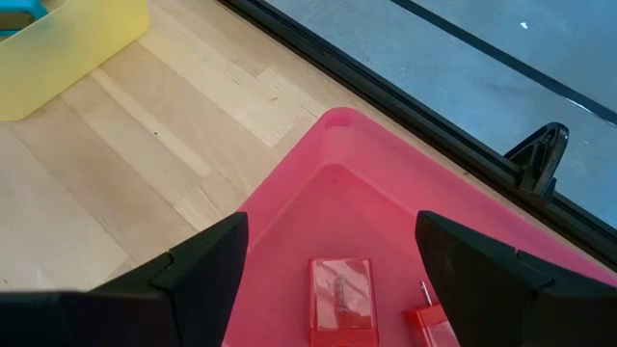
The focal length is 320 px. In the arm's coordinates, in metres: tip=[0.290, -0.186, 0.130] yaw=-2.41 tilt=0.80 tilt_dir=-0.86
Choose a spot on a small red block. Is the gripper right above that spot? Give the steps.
Small red block: at (343, 316)
Going straight down, the gripper lands at: (319, 272)
Error right in the picture ≈ 0.016 m
Error up in the picture ≈ -0.029 m
Picture right, in the arm's axes = (cos(yaw), sin(yaw)) = (cos(-2.41), sin(-2.41)) = (-0.744, -0.668)
Picture up, in the arm's axes = (-sin(yaw), cos(yaw)) = (0.668, -0.744)
Move = error right * picture right + error up * picture up = 0.016 * (-0.744, -0.668) + (-0.029) * (0.668, -0.744) = (-0.031, 0.011) m
Goal = tip + move = (0.290, -0.186) + (-0.031, 0.011) = (0.259, -0.175) m
Distance to move = sqrt((-0.031)^2 + 0.011^2) = 0.033 m
Lined up (within 0.02 m)? 0.033 >= 0.02, so no
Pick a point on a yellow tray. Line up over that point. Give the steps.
Yellow tray: at (63, 46)
Going straight down, the gripper lands at: (319, 272)
Error right in the picture ≈ -0.220 m
Error up in the picture ≈ 0.184 m
Picture right, in the arm's axes = (cos(yaw), sin(yaw)) = (cos(-2.41), sin(-2.41)) = (-0.744, -0.668)
Picture up, in the arm's axes = (-sin(yaw), cos(yaw)) = (0.668, -0.744)
Move = error right * picture right + error up * picture up = -0.220 * (-0.744, -0.668) + 0.184 * (0.668, -0.744) = (0.287, 0.010) m
Goal = tip + move = (0.290, -0.186) + (0.287, 0.010) = (0.577, -0.176) m
Distance to move = sqrt(0.287^2 + 0.010^2) = 0.287 m
Lined up already (within 0.02 m)? 0.287 >= 0.02, so no
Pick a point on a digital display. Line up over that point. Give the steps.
Digital display: at (15, 20)
Going straight down, the gripper lands at: (319, 272)
Error right in the picture ≈ -0.285 m
Error up in the picture ≈ 0.228 m
Picture right, in the arm's axes = (cos(yaw), sin(yaw)) = (cos(-2.41), sin(-2.41)) = (-0.744, -0.668)
Picture up, in the arm's axes = (-sin(yaw), cos(yaw)) = (0.668, -0.744)
Move = error right * picture right + error up * picture up = -0.285 * (-0.744, -0.668) + 0.228 * (0.668, -0.744) = (0.364, 0.021) m
Goal = tip + move = (0.290, -0.186) + (0.364, 0.021) = (0.654, -0.165) m
Distance to move = sqrt(0.364^2 + 0.021^2) = 0.365 m
Lined up already (within 0.02 m)? 0.365 >= 0.02, so no
